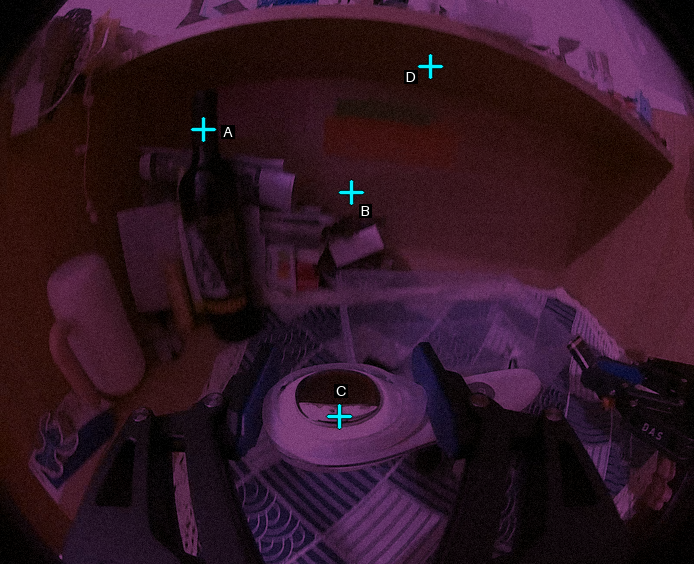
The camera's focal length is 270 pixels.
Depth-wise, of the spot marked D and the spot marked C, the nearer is the spot marked C.
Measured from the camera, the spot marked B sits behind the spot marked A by 0.199 m.
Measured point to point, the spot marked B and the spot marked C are 0.369 m apart.
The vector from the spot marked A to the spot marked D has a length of 0.314 m.
